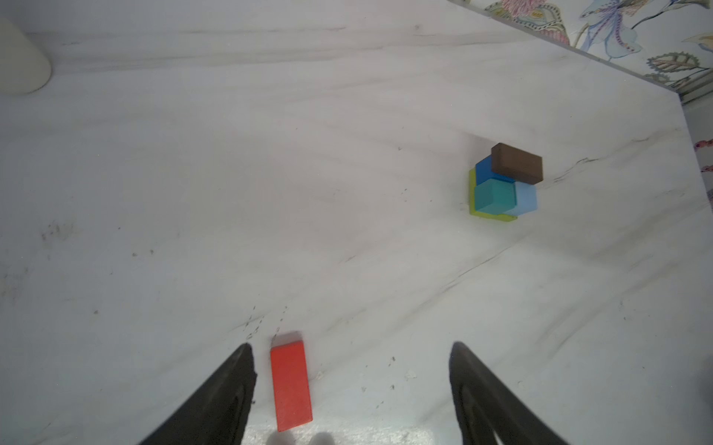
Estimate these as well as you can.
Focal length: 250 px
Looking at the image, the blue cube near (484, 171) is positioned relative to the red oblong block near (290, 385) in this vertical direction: up.
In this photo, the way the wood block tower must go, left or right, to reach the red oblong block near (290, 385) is left.
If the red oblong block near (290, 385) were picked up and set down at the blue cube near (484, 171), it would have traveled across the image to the right.
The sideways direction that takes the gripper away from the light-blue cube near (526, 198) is left.
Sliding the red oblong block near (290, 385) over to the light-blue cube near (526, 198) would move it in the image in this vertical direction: up.
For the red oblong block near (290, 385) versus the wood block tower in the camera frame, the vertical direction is down.
